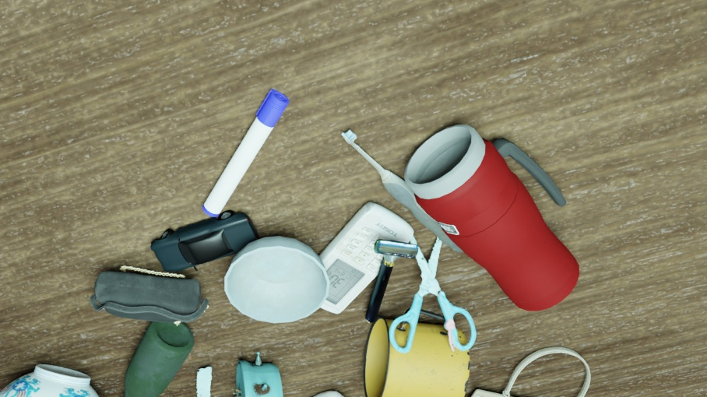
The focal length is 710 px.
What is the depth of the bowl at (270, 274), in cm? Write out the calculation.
Edges: (224, 280), (329, 280)
Actual span parallel to the image plane: about 10.8 cm
Span in pixels = 329 - 224 = 105 px
Distance = focal length * actual span / span in pixels = 710 * 10.8 / 105 = 73.0 cm
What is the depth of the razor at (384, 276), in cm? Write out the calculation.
Edges: (385, 239), (374, 322)
Actual span parallel to the image plane: about 8.7 cm
Span in pixels = sqrt((385 - 374)^2 + (322 - 239)^2) = 84 px
Distance = focal length * actual span / span in pixels = 710 * 8.7 / 84 = 73.5 cm
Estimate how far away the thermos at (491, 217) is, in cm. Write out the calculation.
Edges: (427, 138), (575, 285)
Actual span parallel to the image plane: about 20.1 cm
Span in pixels = sqrt((575 - 427)^2 + (285 - 138)^2) = 209 px
Distance = focal length * actual span / span in pixels = 710 * 20.1 / 209 = 68.3 cm
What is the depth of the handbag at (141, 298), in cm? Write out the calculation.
Edges: (94, 288), (208, 302)
Actual span parallel to the image plane: about 12.4 cm
Span in pixels = sqrt((208 - 94)^2 + (302 - 288)^2) = 115 px
Distance = focal length * actual span / span in pixels = 710 * 12.4 / 115 = 76.6 cm
